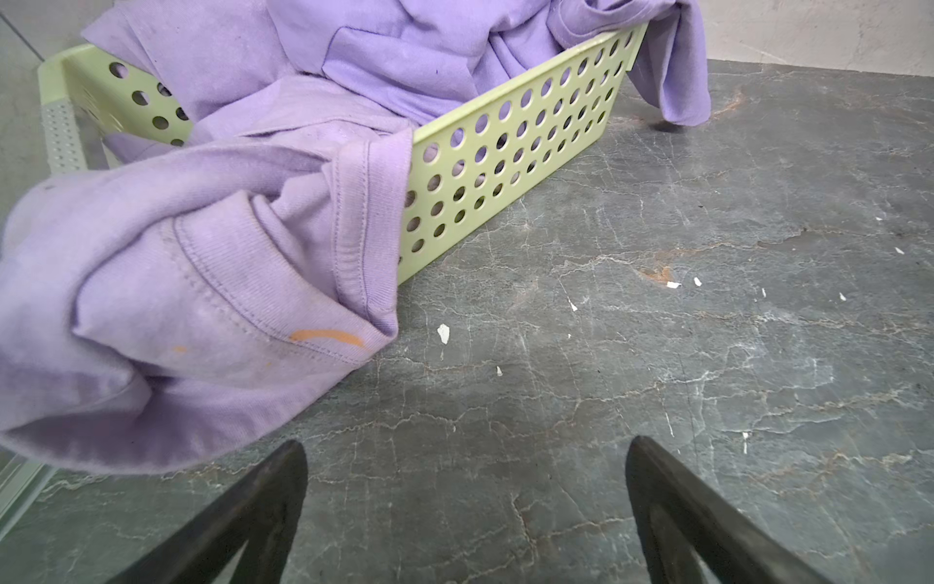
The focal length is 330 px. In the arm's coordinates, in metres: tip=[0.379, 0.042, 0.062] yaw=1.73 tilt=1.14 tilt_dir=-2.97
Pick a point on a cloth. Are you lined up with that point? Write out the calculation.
Cloth: at (420, 55)
Going straight down, the gripper lands at: (468, 493)
Offset right in the picture: about -0.022 m
Offset up in the picture: about 0.186 m
Picture right, in the arm's axes = (cos(yaw), sin(yaw)) = (cos(1.73), sin(1.73)) = (-0.159, 0.987)
Picture up, in the arm's axes = (-sin(yaw), cos(yaw)) = (-0.987, -0.159)
Move = offset right * picture right + offset up * picture up = -0.022 * (-0.159, 0.987) + 0.186 * (-0.987, -0.159) = (-0.180, -0.051) m
Target = tip + move = (0.379, 0.042) + (-0.180, -0.051) = (0.199, -0.009) m
Length of the move = sqrt((-0.180)^2 + (-0.051)^2) = 0.187 m
Lined up (within 0.02 m)? 0.187 >= 0.02, so no
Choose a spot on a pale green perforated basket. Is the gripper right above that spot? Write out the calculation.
Pale green perforated basket: at (488, 151)
Going straight down, the gripper lands at: (468, 493)
Offset right in the picture: about 0.014 m
Offset up in the picture: about 0.129 m
Picture right, in the arm's axes = (cos(yaw), sin(yaw)) = (cos(1.73), sin(1.73)) = (-0.159, 0.987)
Picture up, in the arm's axes = (-sin(yaw), cos(yaw)) = (-0.987, -0.159)
Move = offset right * picture right + offset up * picture up = 0.014 * (-0.159, 0.987) + 0.129 * (-0.987, -0.159) = (-0.130, -0.007) m
Target = tip + move = (0.379, 0.042) + (-0.130, -0.007) = (0.249, 0.035) m
Length of the move = sqrt((-0.130)^2 + (-0.007)^2) = 0.130 m
Lined up (within 0.02 m)? 0.130 >= 0.02, so no
